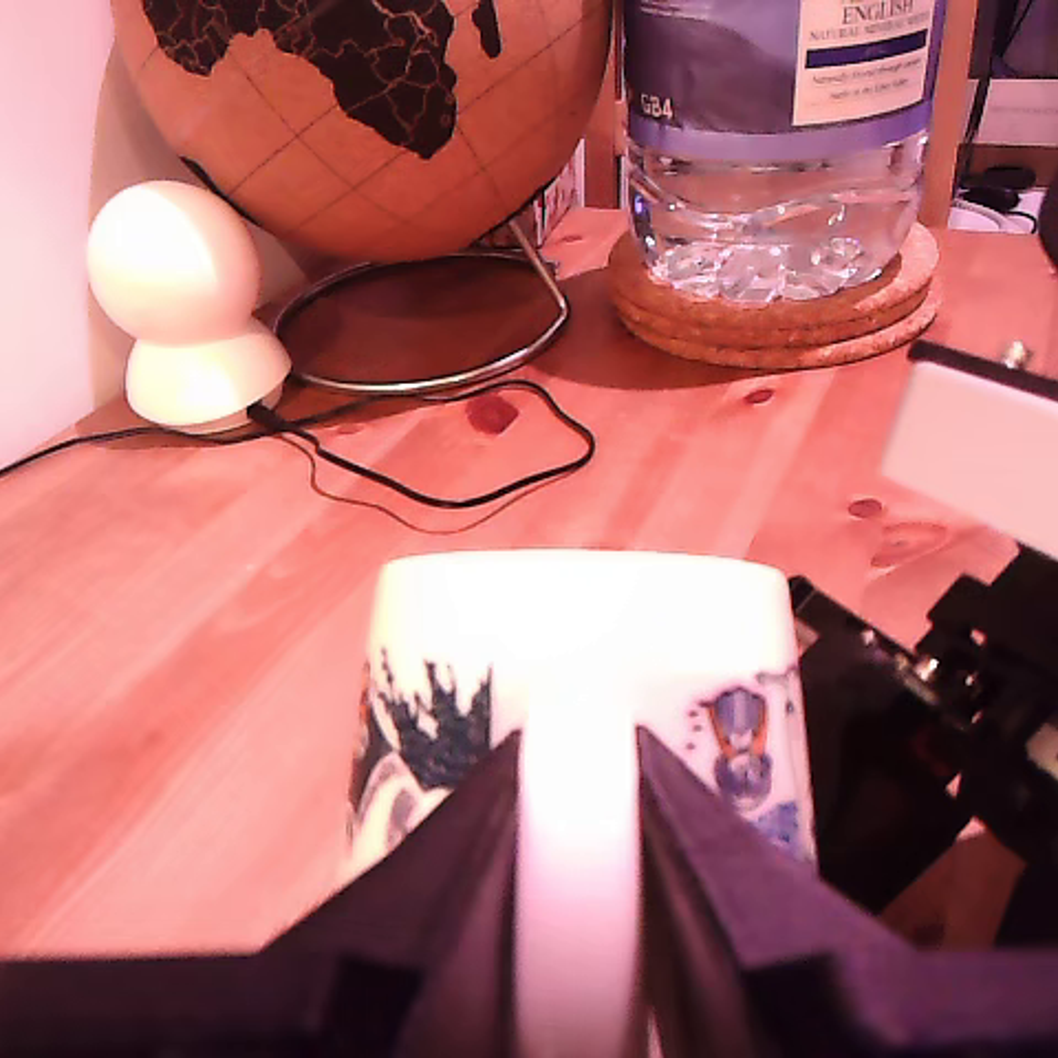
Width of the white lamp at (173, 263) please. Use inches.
Something like 2.8 in.
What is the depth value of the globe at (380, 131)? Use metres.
Estimated at 0.449 m.
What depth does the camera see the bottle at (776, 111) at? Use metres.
About 0.457 m from the camera.
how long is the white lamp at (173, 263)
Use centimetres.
I'd guess 12.1 cm.
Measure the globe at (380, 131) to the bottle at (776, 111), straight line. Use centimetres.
Roughly 18.0 cm.
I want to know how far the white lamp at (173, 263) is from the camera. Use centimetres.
It's about 47.5 cm away.
